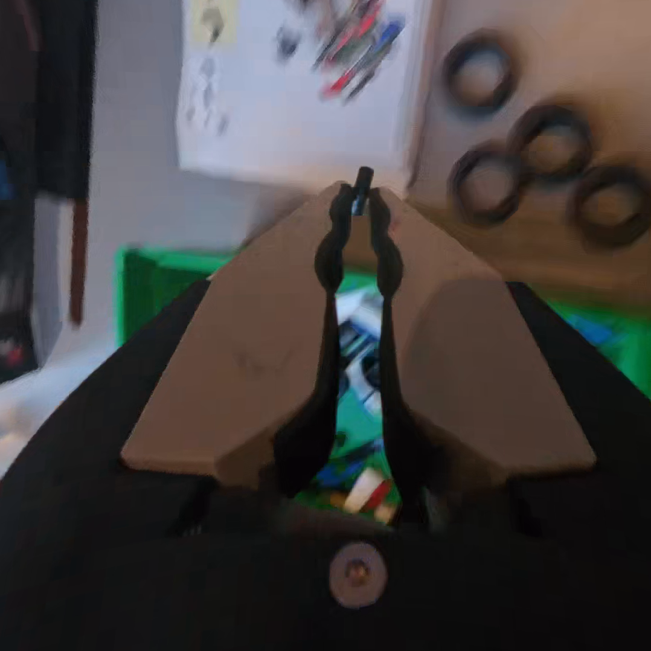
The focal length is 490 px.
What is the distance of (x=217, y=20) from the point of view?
12.65 inches

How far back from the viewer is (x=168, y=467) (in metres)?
0.07

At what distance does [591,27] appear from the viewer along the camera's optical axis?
228 mm

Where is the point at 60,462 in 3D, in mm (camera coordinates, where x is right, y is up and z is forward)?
(-34, -17, 72)

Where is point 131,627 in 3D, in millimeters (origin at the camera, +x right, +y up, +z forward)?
(-18, -27, 54)

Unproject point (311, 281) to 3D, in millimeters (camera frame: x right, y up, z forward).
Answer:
(-2, 10, 96)

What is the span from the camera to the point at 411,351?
0.08 metres

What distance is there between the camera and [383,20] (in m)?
0.26

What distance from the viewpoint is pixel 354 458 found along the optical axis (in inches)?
14.90

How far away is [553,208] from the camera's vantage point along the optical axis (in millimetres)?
267

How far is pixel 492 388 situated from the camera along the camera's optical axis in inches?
2.96

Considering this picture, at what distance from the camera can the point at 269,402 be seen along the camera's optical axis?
0.08 metres
